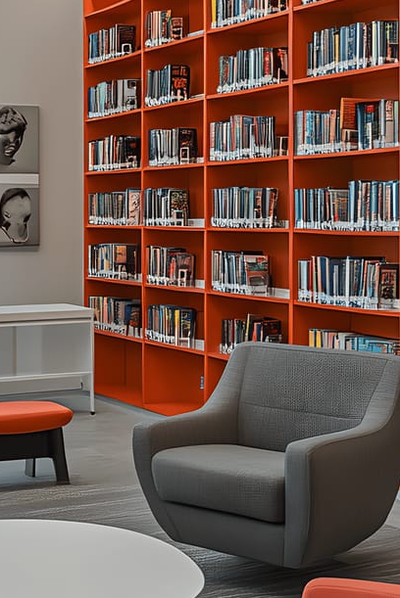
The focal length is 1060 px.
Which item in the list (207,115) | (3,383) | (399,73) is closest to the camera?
(399,73)

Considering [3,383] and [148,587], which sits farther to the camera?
[3,383]

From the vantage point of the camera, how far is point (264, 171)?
6.80 m

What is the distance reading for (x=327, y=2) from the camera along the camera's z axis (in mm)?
5585

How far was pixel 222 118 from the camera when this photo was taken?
6804 millimetres

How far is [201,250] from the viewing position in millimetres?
7674

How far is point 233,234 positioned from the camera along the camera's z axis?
6854 millimetres

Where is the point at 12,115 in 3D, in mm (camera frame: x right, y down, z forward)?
(-1501, -1473, 8317)

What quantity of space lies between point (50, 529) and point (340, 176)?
329cm

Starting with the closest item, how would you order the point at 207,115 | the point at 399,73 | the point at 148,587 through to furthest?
the point at 148,587, the point at 399,73, the point at 207,115

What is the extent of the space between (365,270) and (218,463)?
6.00ft

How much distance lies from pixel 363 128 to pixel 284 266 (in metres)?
1.35

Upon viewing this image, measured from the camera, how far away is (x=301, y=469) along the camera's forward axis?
3.75 meters

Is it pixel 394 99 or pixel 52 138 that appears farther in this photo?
pixel 52 138

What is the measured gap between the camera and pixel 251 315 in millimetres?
6574

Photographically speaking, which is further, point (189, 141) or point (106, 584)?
point (189, 141)

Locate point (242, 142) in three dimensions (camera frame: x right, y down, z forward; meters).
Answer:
(0.26, -0.96, 6.44)

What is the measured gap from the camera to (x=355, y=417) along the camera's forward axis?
168 inches

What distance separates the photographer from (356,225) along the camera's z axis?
219 inches

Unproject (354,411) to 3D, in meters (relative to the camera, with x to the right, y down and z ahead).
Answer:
(0.61, 0.44, 4.29)

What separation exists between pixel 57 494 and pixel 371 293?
1.88m

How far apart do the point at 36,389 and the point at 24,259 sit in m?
1.04

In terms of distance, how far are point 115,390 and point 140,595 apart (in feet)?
18.2
